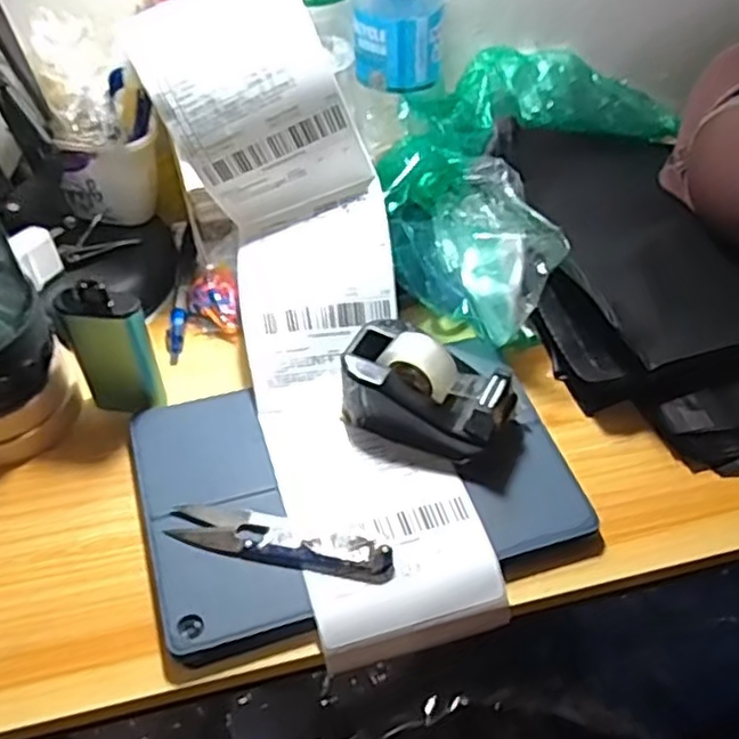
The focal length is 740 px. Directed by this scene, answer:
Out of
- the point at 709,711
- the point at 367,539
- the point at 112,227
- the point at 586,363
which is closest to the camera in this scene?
the point at 367,539

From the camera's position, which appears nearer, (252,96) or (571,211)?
(252,96)

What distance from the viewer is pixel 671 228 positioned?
1.988ft

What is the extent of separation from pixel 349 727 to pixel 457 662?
0.303 feet

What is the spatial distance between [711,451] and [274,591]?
0.903ft

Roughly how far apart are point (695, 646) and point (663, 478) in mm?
364

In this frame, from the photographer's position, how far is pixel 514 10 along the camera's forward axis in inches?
22.31

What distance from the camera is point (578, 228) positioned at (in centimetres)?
66.8

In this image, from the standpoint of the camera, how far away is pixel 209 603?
1.218 ft

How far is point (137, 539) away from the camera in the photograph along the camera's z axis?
0.411 m

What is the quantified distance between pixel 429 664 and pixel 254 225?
0.343 m

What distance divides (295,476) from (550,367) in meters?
0.191

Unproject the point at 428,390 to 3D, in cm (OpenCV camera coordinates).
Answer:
(3.4, 1.3, 42.5)

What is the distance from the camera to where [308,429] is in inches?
17.49

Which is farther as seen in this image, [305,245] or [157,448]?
[305,245]

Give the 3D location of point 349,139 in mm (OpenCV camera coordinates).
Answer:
(-12, -143, 477)

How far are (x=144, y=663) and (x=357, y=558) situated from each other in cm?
11.8

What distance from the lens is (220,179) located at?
0.475 meters

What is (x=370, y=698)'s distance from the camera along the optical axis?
1.740 ft

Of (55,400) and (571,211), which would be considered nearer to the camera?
(55,400)

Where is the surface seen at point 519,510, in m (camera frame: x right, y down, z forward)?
(0.085, 0.080, 0.410)

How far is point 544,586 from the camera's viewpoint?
0.396m

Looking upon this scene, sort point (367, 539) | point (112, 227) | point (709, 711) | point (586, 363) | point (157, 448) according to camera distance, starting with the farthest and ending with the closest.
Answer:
point (709, 711) > point (112, 227) > point (586, 363) > point (157, 448) > point (367, 539)
